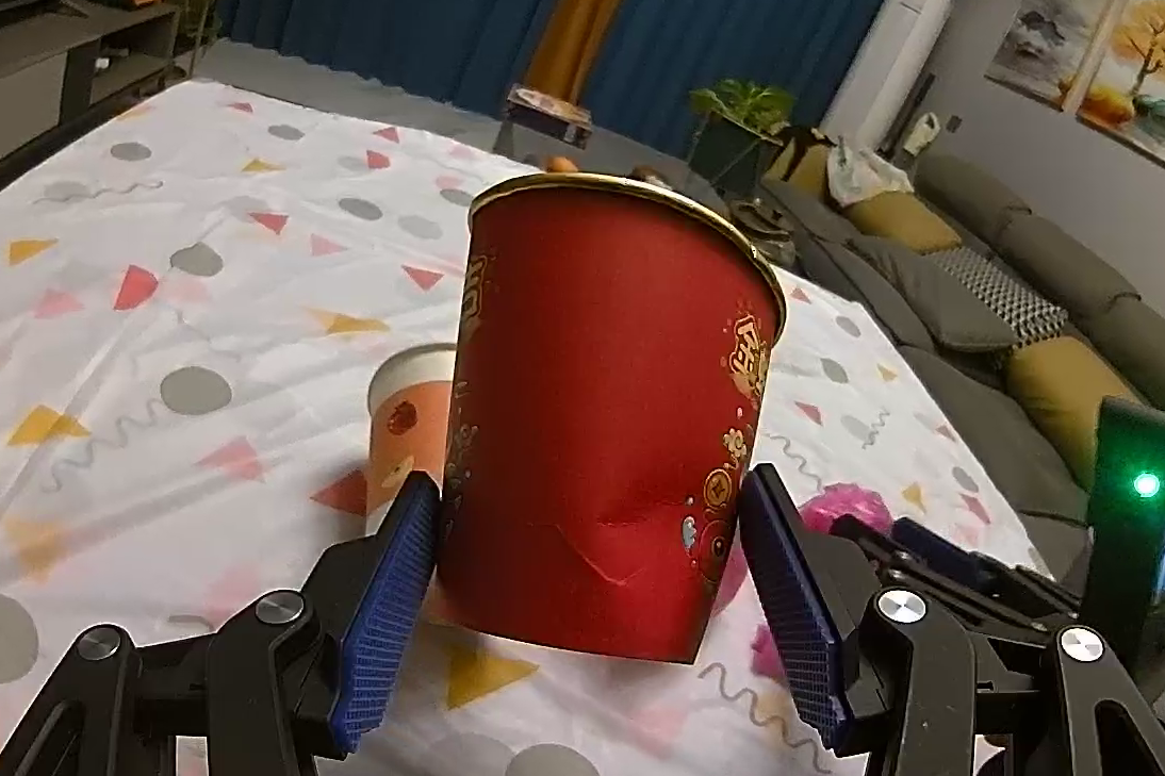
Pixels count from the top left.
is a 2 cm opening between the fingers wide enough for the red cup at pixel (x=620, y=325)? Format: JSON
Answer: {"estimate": false}
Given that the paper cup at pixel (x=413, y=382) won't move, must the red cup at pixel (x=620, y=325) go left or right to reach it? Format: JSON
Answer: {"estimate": "left"}
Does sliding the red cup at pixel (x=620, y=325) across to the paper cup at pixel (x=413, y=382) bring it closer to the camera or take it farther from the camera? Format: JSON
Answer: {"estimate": "farther"}
